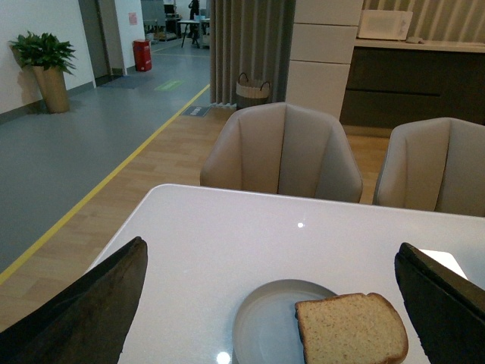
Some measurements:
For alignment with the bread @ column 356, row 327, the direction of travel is right.
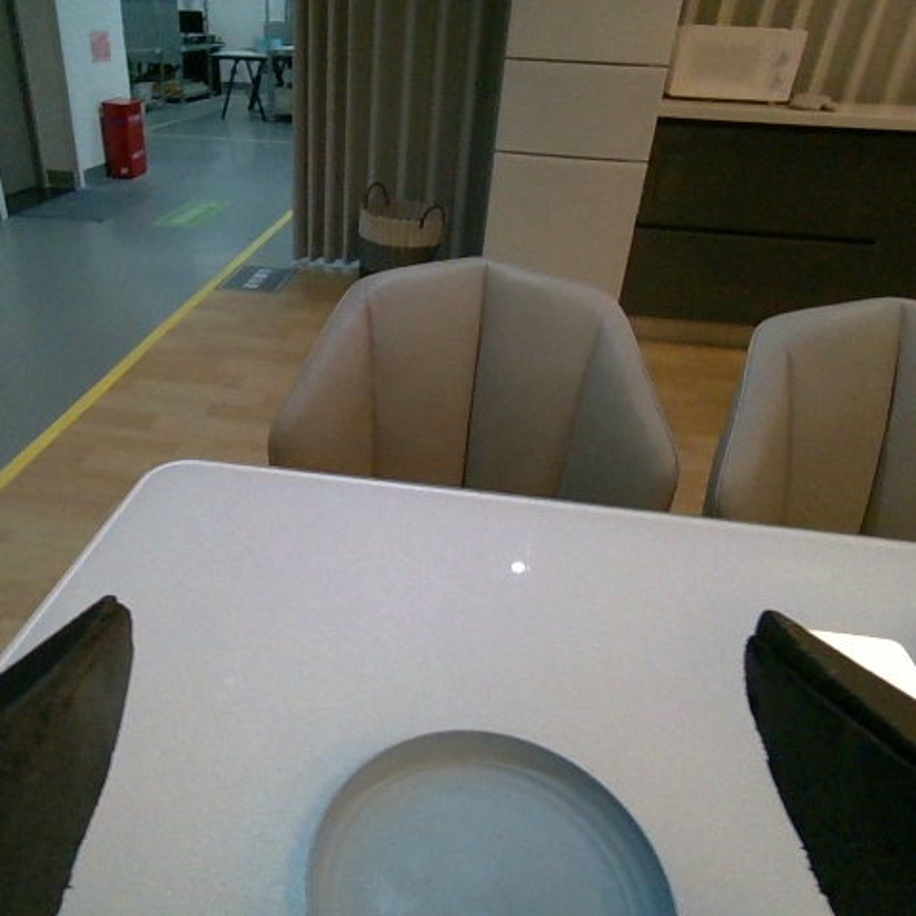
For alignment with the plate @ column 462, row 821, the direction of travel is right.
